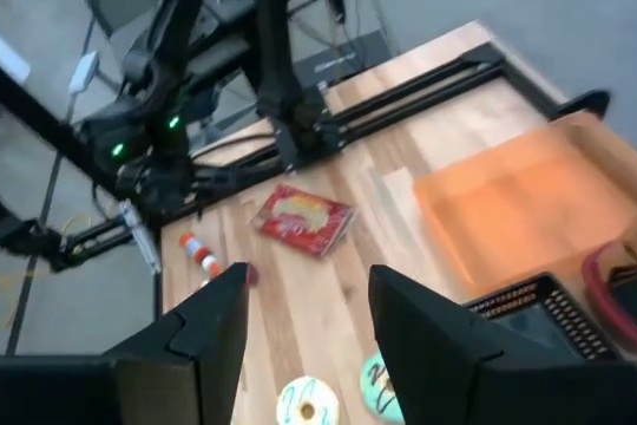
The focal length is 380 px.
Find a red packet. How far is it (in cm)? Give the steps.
Pixel: (299, 217)
Opposite edges: (291, 244), (312, 195)
Size in pixels = √((312 − 291)² + (244 − 195)²) = 53 px
Actual size ≈ 9.9 cm
Distance = focal length × actual size ÷ size in pixels = 380 × 9.9 ÷ 53 = 71.0 cm
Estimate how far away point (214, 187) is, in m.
0.595
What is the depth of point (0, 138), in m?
3.794
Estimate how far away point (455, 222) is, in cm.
57.7
